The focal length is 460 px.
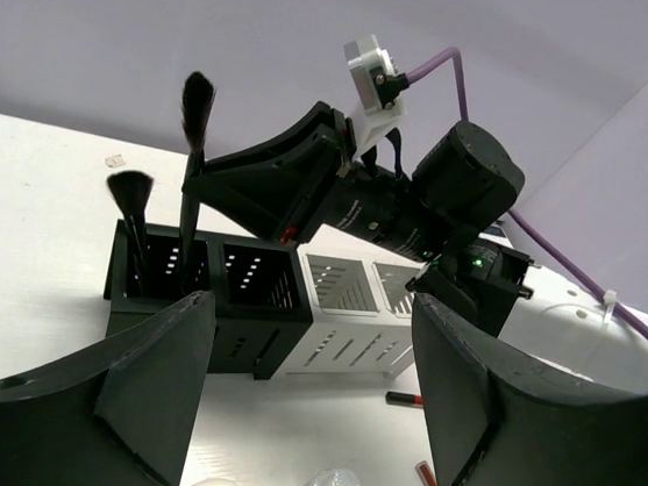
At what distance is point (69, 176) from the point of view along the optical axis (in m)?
0.611

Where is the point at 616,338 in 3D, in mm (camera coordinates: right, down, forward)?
(215, 71, 330)

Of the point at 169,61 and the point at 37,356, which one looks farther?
the point at 169,61

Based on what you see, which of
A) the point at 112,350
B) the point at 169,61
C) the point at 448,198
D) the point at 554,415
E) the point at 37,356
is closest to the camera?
the point at 554,415

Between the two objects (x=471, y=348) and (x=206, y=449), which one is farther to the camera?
(x=206, y=449)

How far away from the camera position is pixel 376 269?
0.554m

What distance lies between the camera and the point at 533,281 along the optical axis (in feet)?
1.166

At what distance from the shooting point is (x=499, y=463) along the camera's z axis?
0.235 ft

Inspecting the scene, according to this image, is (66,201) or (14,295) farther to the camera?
(66,201)

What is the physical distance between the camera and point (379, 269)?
57.6 centimetres

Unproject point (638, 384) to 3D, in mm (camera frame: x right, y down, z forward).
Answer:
(238, 107, 339)

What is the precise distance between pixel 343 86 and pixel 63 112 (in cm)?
42.3

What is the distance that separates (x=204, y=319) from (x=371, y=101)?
0.708 feet

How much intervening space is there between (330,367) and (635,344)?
0.326 meters

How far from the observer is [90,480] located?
2.91 inches

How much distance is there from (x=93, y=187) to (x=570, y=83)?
32.33 inches

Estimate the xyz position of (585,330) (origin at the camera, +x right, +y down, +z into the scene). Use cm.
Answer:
(19.6, 6.6, 33.6)

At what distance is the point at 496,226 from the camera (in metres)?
1.073

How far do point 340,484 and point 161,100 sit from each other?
22.76 inches

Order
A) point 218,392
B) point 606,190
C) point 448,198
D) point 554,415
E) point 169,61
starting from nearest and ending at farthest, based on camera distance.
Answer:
point 554,415 < point 448,198 < point 218,392 < point 169,61 < point 606,190

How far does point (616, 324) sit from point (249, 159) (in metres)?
0.300

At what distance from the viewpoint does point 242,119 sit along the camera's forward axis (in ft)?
2.428

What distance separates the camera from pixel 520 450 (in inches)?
2.51
